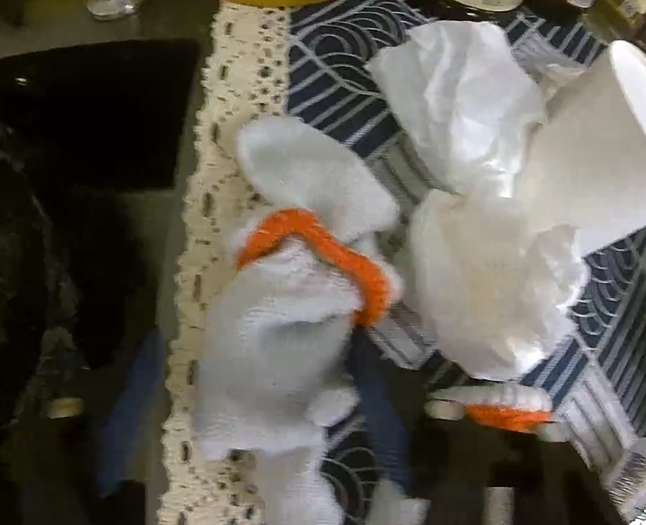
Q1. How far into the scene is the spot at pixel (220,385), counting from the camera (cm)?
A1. 10.1

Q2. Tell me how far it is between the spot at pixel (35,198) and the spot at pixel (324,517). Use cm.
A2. 23.3

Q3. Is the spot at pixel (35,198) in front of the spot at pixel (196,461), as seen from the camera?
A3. No

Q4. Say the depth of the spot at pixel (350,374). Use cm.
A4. 11.5

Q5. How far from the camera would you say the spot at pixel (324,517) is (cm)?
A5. 11.0

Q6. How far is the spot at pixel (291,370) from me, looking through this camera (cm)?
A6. 10.8

